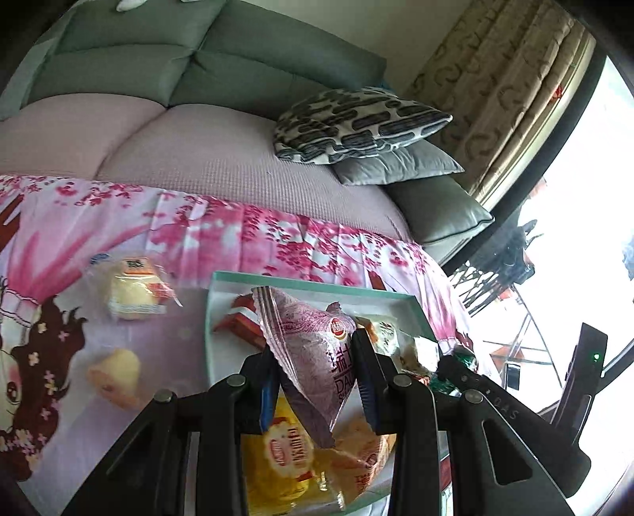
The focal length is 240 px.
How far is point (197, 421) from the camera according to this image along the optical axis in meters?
0.062

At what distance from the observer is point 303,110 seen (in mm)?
527

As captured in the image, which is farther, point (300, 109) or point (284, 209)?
point (300, 109)

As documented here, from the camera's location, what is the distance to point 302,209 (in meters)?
0.419

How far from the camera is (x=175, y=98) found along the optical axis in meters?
0.581

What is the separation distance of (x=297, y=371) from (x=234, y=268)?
0.201m

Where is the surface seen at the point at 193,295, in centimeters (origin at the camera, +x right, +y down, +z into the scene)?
(-12.0, 2.1, 21.8)

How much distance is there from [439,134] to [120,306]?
128.6 centimetres

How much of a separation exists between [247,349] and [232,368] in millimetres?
24

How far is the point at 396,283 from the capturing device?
40.9cm

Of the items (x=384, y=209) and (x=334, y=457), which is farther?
(x=384, y=209)

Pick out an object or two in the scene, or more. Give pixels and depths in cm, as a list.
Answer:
- pink-purple snack packet (313, 349): 9.0 cm
- pink cartoon-print cloth (198, 234): 26.8 cm

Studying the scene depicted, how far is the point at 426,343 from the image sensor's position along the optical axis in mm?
280

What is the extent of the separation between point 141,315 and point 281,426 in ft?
0.466

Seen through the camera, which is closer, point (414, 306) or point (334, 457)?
point (334, 457)

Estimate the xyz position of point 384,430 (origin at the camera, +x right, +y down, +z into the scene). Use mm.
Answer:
(22, 50, 63)

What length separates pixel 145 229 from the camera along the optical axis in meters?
0.231

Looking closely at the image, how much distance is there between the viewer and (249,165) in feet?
1.368
